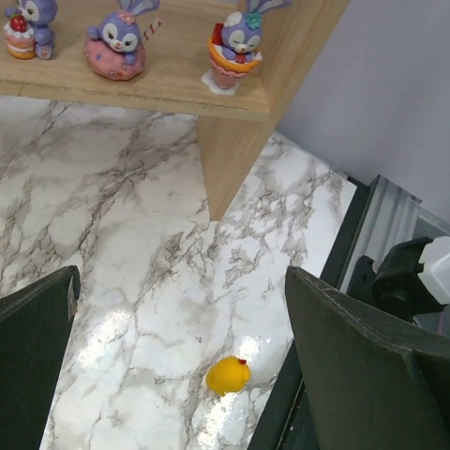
**How far are the tips of the gripper jaws from the yellow toy?**
11.4in

